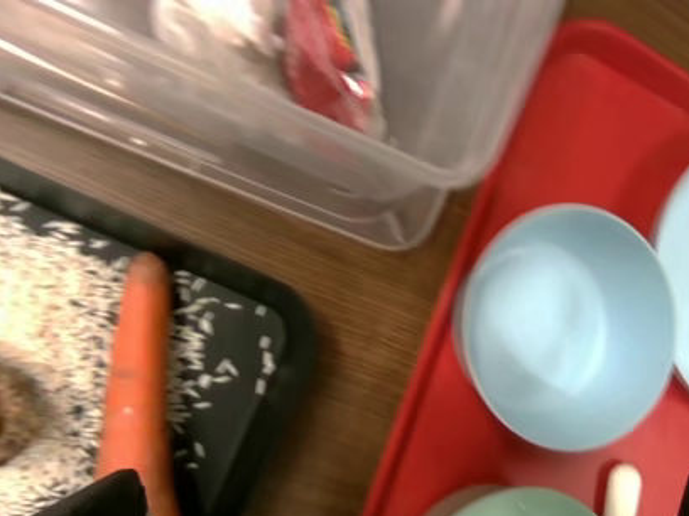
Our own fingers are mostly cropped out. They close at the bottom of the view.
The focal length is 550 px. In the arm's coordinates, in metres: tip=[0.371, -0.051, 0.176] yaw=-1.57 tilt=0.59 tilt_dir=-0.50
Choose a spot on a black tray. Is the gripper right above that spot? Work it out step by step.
Black tray: pixel (238, 429)
Going straight down, the gripper lands at: (306, 394)
Gap right in the image ≈ -0.030 m
Gap up in the image ≈ -0.018 m
Image right, in the arm's axes = (cos(yaw), sin(yaw)) = (cos(-1.57), sin(-1.57)) = (0.001, -1.000)
Image up, in the arm's axes = (-sin(yaw), cos(yaw)) = (1.000, 0.001)
Move = gap right * image right + gap up * image up = -0.030 * (0.001, -1.000) + (-0.018) * (1.000, 0.001) = (-0.018, 0.030) m
New position = tip + move = (0.371, -0.051) + (-0.018, 0.030) = (0.353, -0.021) m
Distance to move = sqrt((-0.018)^2 + 0.030^2) = 0.035 m
Lined up (within 0.02 m)? 0.035 >= 0.02, so no
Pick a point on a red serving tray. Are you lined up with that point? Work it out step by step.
Red serving tray: pixel (622, 118)
Going straight down, the gripper lands at: (306, 394)
Gap right in the image ≈ 0.188 m
Gap up in the image ≈ 0.161 m
Image right, in the arm's axes = (cos(yaw), sin(yaw)) = (cos(-1.57), sin(-1.57)) = (0.001, -1.000)
Image up, in the arm's axes = (-sin(yaw), cos(yaw)) = (1.000, 0.001)
Move = gap right * image right + gap up * image up = 0.188 * (0.001, -1.000) + 0.161 * (1.000, 0.001) = (0.161, -0.188) m
New position = tip + move = (0.371, -0.051) + (0.161, -0.188) = (0.532, -0.239) m
Distance to move = sqrt(0.161^2 + (-0.188)^2) = 0.248 m
Lined up (within 0.02 m)? 0.248 >= 0.02, so no
